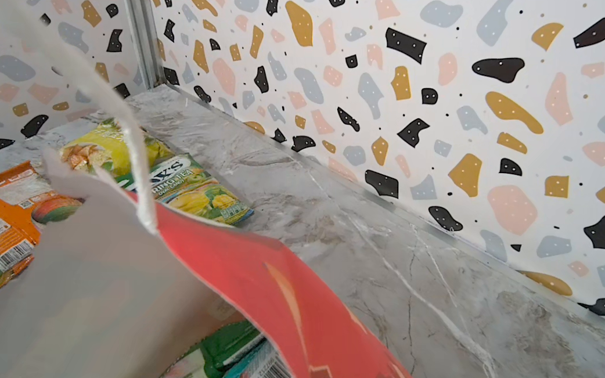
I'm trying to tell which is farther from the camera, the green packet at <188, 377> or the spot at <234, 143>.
spot at <234, 143>
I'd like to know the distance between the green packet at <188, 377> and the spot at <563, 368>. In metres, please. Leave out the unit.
0.355
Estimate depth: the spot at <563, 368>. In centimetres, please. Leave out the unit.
37.8
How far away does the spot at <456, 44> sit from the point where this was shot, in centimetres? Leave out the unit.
41.6
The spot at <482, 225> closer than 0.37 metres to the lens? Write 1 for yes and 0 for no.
0
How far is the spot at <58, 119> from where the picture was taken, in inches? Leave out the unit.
28.1
